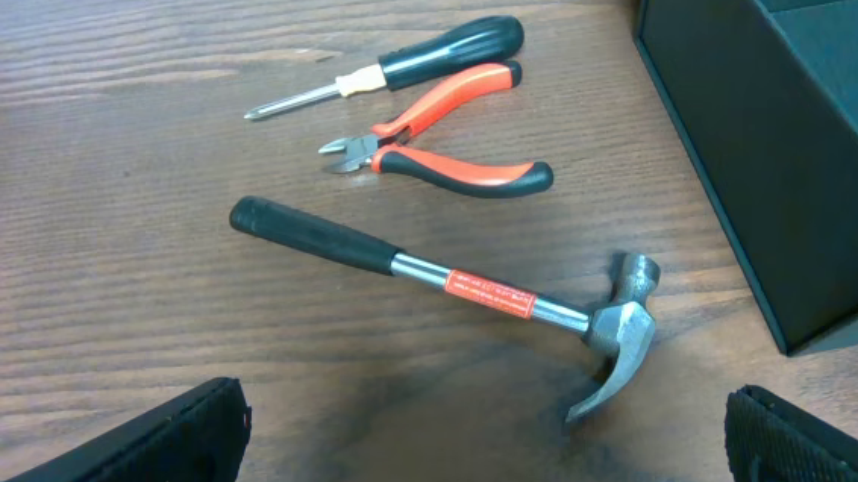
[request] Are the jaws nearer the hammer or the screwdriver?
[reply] hammer
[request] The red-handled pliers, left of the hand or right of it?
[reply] left
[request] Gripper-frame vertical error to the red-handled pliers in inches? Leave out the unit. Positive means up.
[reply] +0.3
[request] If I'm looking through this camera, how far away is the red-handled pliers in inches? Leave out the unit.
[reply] 8.9
